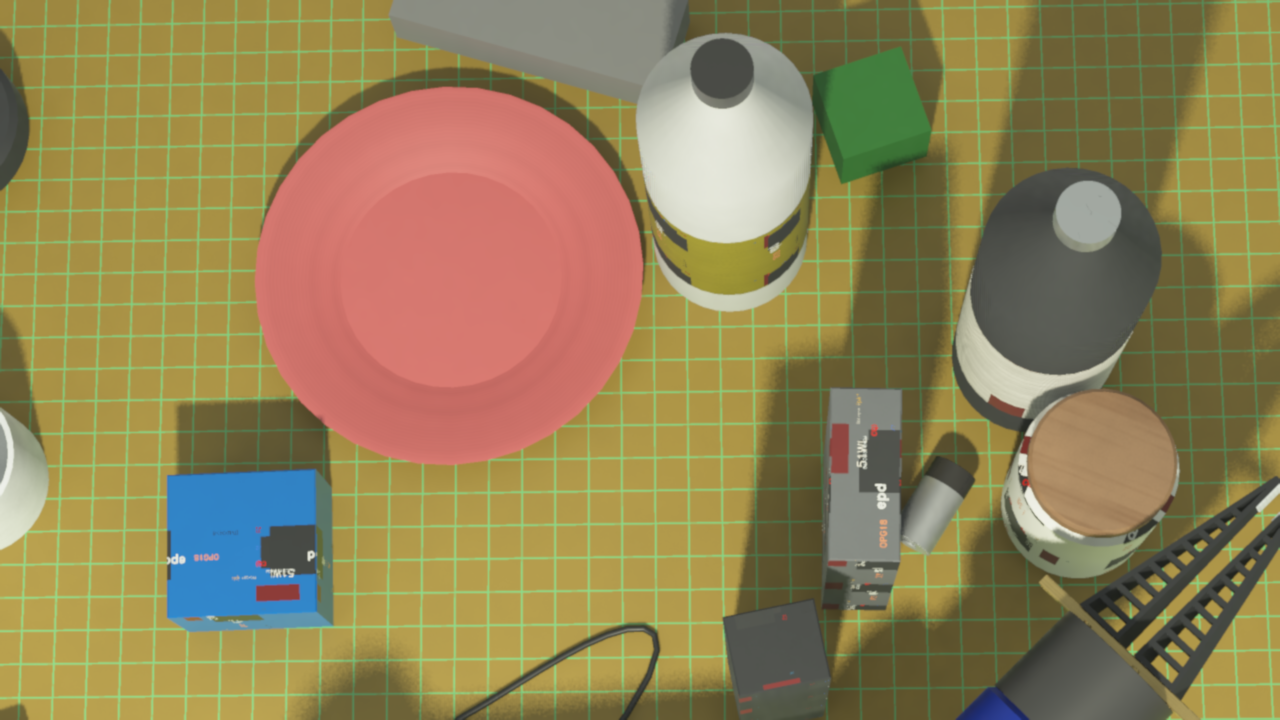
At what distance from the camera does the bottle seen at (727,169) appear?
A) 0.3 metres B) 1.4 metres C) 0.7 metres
B
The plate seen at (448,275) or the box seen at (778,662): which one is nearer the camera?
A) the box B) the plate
A
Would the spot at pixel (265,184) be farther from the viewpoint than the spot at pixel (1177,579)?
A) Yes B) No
A
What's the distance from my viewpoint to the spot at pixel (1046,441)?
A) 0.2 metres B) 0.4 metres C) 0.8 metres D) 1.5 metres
D
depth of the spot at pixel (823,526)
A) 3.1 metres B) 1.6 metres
B
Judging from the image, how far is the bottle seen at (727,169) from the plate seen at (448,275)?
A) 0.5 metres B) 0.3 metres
B
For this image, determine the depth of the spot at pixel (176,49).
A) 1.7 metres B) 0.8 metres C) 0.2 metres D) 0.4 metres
A
